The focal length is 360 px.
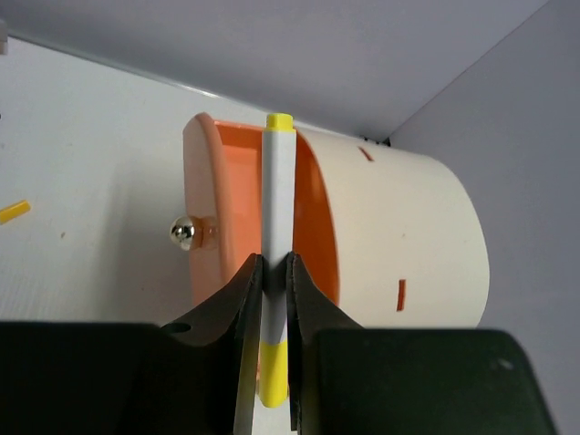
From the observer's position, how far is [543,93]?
47.3 cm

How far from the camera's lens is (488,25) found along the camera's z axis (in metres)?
0.524

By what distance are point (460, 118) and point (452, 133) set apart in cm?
2.7

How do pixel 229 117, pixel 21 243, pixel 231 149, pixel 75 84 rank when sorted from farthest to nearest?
pixel 229 117 > pixel 75 84 > pixel 21 243 > pixel 231 149

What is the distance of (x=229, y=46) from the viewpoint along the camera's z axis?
53.6 cm

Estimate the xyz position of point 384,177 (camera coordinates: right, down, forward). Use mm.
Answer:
(72, -31, 275)

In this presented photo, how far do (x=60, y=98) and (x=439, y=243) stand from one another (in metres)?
0.467

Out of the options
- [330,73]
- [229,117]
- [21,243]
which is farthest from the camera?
[330,73]

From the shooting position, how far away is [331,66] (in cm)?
58.0

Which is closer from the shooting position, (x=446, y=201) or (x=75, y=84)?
(x=446, y=201)

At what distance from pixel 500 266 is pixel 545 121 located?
200 mm

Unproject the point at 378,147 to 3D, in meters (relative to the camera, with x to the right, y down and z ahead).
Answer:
(0.081, -0.064, 0.326)

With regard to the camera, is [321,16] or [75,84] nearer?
[75,84]

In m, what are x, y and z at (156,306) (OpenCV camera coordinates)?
(-0.149, 0.100, 0.396)

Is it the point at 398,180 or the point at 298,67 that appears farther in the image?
the point at 298,67

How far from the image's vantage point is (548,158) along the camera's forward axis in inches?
17.87

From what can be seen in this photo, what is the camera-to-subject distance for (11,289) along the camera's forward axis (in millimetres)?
343

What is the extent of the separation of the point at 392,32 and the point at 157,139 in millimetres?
374

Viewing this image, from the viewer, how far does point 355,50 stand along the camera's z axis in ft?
1.822

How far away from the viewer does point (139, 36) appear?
20.25 inches

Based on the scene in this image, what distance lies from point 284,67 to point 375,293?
45.5 cm

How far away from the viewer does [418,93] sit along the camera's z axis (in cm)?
64.2

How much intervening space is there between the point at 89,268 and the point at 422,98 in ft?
1.967
